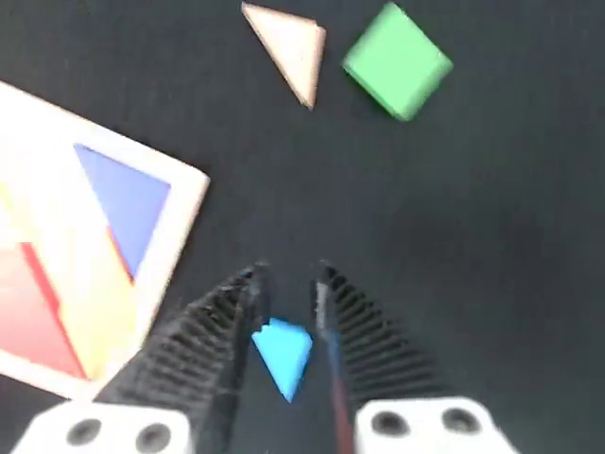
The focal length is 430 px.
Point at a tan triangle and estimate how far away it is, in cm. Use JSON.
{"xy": [289, 45], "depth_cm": 20.6}
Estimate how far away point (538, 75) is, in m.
0.226
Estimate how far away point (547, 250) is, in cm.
23.6
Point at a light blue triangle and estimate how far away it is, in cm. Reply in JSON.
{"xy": [283, 356], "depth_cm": 21.1}
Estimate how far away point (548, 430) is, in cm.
25.0
